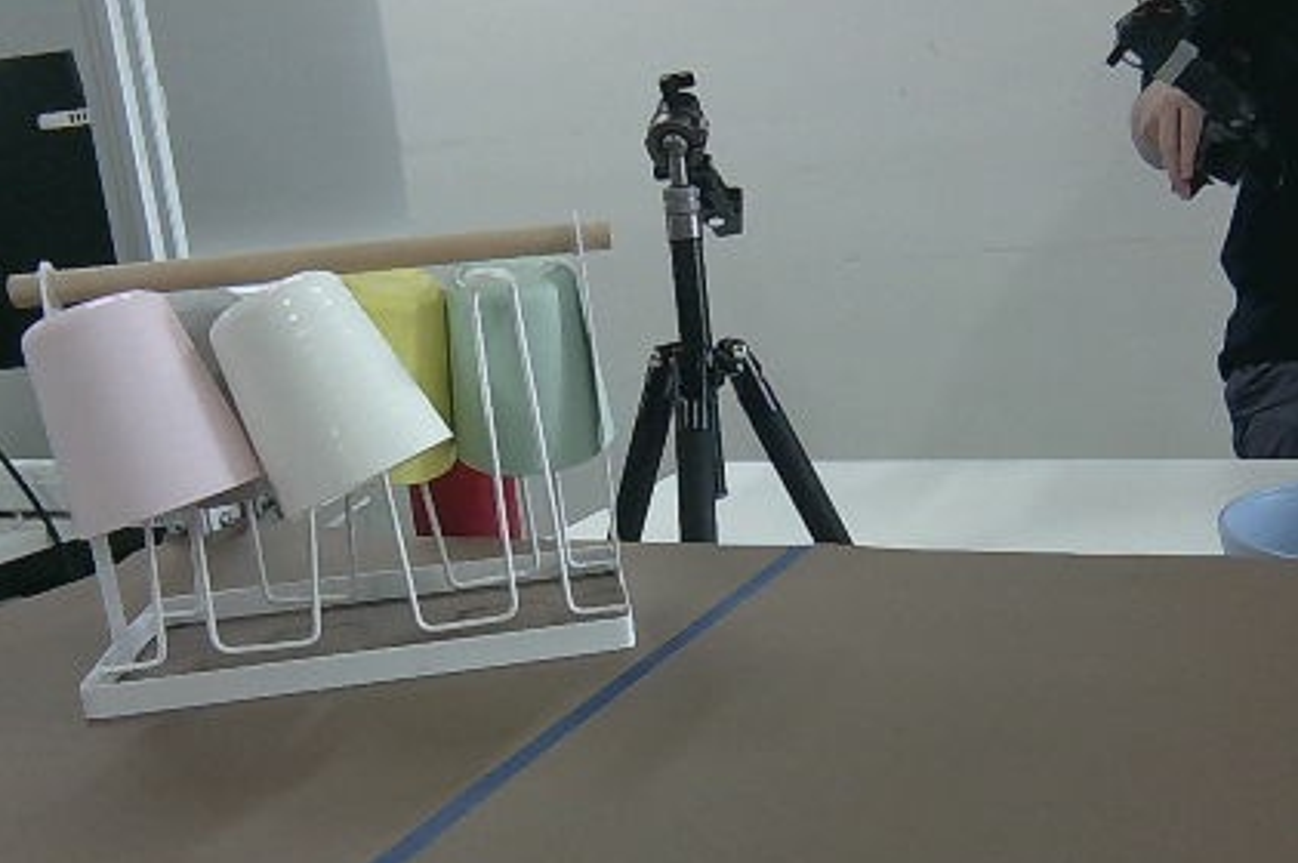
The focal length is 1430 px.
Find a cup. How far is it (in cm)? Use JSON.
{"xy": [143, 433], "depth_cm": 54.9}
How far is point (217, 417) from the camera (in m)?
0.57
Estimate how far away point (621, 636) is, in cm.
60.7
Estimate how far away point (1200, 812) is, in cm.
42.1
